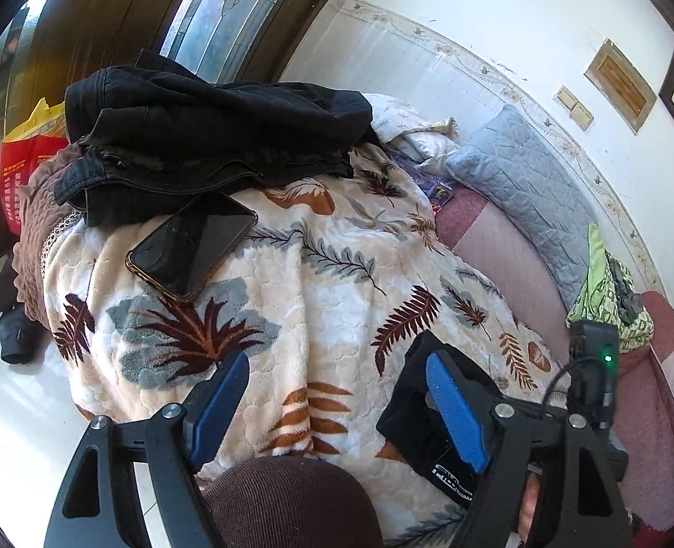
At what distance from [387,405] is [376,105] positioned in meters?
0.763

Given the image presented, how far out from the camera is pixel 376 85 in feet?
2.986

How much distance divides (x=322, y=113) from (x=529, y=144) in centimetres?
70.2

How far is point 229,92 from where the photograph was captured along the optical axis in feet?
0.890

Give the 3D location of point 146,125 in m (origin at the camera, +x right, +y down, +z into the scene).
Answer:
(-0.195, -0.153, 0.204)

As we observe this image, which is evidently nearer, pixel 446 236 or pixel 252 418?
pixel 252 418

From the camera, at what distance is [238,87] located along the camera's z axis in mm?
319

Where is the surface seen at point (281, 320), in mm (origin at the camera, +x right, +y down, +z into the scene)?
(-50, 42, 243)

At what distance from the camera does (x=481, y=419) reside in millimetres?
65

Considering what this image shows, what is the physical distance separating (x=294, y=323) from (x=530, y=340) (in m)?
0.699

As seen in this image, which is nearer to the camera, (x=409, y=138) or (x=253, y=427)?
(x=253, y=427)

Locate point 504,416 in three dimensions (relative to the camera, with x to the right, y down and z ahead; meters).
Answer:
(0.049, 0.042, 0.063)

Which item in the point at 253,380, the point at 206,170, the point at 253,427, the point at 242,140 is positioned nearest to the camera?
the point at 253,427

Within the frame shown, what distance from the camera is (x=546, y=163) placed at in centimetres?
65.1

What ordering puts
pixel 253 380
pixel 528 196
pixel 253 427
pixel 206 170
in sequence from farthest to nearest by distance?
pixel 528 196 > pixel 206 170 > pixel 253 380 > pixel 253 427

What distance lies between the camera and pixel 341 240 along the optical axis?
1.293ft

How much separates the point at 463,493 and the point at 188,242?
1.239 feet

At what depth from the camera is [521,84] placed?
65.5 cm

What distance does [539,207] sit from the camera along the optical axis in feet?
1.994

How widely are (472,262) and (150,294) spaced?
76.0cm

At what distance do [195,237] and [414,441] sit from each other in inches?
11.46

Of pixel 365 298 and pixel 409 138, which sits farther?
pixel 409 138

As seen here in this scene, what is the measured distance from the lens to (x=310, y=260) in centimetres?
33.6
